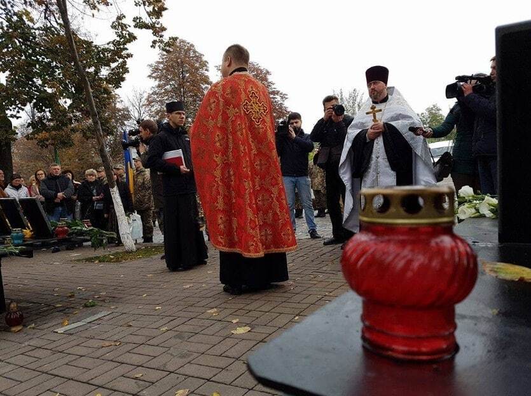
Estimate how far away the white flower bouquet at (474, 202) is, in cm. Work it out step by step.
Edges: (456, 203), (498, 203)
Actual size ≈ 28.3 cm
Size in pixels = 498 − 456 = 42 px
Focal length ≈ 420 px
Depth = focal length × actual size ÷ size in pixels = 420 × 28.3 ÷ 42 = 283.0 cm
